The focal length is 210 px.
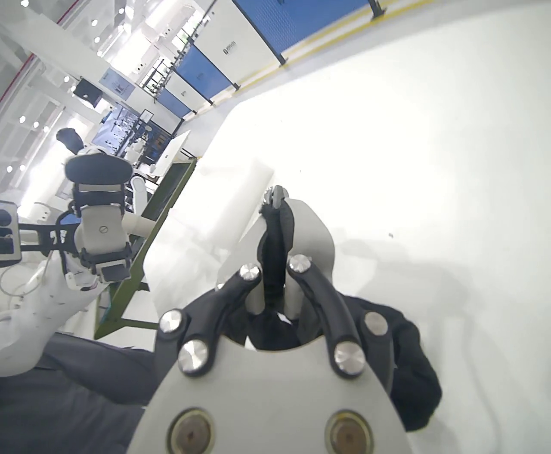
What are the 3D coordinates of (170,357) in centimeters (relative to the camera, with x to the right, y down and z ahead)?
(-3.3, 4.3, 6.3)

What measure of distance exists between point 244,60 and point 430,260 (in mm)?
3859

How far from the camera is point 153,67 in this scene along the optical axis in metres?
4.52

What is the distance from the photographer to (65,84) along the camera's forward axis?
360.1 cm

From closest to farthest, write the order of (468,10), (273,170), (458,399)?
(458,399) → (273,170) → (468,10)

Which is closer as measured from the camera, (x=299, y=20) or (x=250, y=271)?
(x=250, y=271)

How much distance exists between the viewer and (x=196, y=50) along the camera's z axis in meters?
3.14

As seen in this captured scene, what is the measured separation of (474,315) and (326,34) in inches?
124.92

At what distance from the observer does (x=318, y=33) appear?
7.872 feet

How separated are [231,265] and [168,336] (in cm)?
3.9

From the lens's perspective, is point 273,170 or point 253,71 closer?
point 273,170

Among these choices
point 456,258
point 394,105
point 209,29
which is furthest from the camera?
point 209,29

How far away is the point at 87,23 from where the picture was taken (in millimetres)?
3656

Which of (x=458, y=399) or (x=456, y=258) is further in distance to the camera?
(x=456, y=258)

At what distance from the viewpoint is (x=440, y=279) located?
147 millimetres

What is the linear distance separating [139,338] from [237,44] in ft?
12.64

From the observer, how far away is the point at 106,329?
667mm

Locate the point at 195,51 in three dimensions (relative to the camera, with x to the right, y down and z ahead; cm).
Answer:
(-127.7, -270.8, 317.3)

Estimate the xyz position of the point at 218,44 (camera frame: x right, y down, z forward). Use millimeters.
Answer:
(-837, -2621, 2946)

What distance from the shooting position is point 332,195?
0.814 ft

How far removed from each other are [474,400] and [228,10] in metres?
3.71

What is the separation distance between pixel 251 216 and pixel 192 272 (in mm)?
165

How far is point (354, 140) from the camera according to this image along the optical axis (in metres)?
0.26
